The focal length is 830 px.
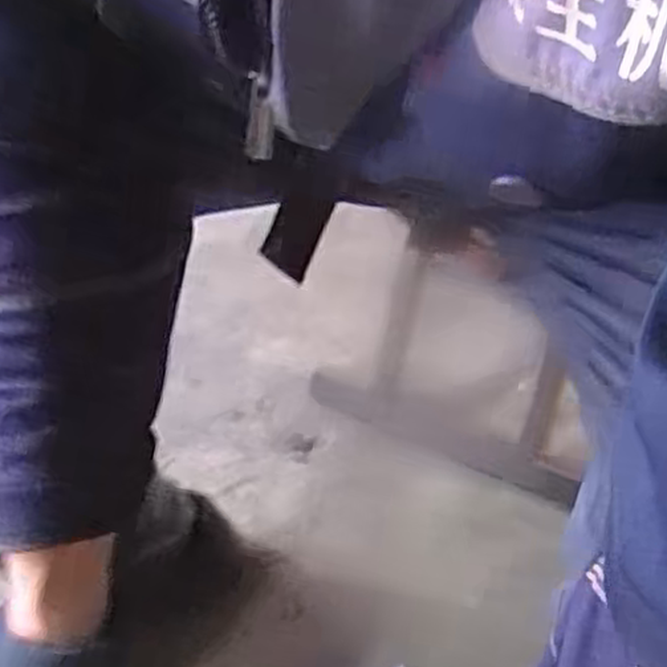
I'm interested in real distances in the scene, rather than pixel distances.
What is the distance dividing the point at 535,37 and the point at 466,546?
60.0 cm

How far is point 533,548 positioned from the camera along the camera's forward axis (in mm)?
710

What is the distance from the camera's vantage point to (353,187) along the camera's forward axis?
38.3cm

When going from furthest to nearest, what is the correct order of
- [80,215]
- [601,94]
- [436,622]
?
[436,622] → [80,215] → [601,94]

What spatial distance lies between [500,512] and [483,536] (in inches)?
1.08

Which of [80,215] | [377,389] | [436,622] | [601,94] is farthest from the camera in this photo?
[377,389]

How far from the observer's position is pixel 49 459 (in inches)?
14.73

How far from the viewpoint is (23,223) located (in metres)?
0.358

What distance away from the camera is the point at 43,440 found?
37.2 cm

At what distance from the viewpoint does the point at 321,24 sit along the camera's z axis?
9.26 inches

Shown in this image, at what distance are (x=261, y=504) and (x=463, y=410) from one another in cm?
22.5

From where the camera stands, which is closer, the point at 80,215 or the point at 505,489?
the point at 80,215

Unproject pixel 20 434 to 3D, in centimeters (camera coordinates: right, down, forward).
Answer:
(-13.5, 4.6, 37.0)

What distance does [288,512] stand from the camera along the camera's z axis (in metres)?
0.773

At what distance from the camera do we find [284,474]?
2.605ft

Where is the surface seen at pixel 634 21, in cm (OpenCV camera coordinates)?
(5.9, -6.0, 16.8)

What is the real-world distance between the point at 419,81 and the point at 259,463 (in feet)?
1.938

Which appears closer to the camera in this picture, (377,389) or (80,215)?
(80,215)

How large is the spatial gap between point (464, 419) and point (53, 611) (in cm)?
53.9

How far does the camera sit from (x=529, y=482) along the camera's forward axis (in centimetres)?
74.0

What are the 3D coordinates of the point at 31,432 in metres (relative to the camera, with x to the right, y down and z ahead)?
(-0.131, 0.045, 0.370)

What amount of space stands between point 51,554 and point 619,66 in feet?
0.998
